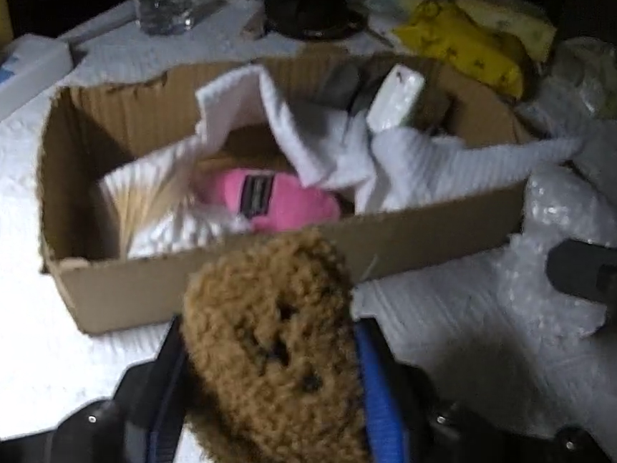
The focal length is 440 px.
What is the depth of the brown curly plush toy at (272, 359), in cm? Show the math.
Real size ≈ 4.0 cm
Endpoints: (193, 369), (356, 350)
Size in the image = √((356 - 193)² + (369 - 350)²) = 164 px
Distance from the camera = focal length · real size / size in the image = 440 · 4.0 / 164 = 10.7 cm
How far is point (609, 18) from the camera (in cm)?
136.0
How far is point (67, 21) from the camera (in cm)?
42.6
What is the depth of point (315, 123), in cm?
24.7
